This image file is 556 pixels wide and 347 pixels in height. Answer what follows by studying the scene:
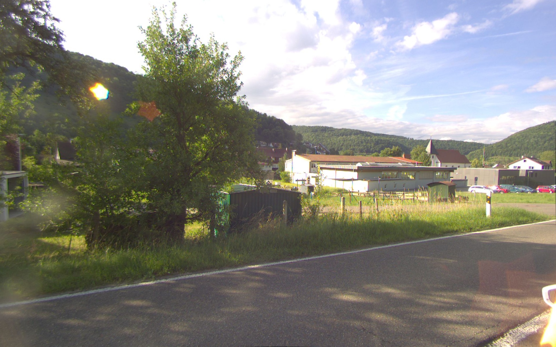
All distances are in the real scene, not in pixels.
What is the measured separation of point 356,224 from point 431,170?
71.2 m

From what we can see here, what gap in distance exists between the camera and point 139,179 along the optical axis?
5.30 metres

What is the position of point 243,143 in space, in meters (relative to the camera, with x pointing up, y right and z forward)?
(0.75, -0.89, 6.98)

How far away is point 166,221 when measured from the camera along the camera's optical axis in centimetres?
676

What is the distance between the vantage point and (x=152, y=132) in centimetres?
585

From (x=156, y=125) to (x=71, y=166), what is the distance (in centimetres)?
252

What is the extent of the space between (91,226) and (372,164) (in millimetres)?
57560

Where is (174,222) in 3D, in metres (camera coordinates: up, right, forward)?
(-1.27, -3.00, 8.09)

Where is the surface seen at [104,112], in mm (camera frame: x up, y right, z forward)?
(1351, -3884, 6300)

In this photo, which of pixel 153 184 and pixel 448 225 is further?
pixel 448 225

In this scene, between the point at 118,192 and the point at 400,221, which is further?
the point at 400,221

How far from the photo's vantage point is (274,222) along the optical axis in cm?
740

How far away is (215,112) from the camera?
6223 mm

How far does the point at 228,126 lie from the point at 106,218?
3.29 metres

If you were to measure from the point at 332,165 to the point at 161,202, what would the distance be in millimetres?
61010

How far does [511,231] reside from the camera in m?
7.90

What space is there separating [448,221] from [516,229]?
6.14ft

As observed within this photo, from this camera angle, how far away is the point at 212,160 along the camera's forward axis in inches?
263

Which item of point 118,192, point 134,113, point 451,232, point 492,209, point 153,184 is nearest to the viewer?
point 153,184

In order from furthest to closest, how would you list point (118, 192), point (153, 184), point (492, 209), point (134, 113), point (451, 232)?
1. point (492, 209)
2. point (451, 232)
3. point (134, 113)
4. point (118, 192)
5. point (153, 184)

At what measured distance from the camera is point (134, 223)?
6455mm

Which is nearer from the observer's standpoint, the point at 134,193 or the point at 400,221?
the point at 134,193

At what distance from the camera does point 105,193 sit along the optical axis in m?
6.77
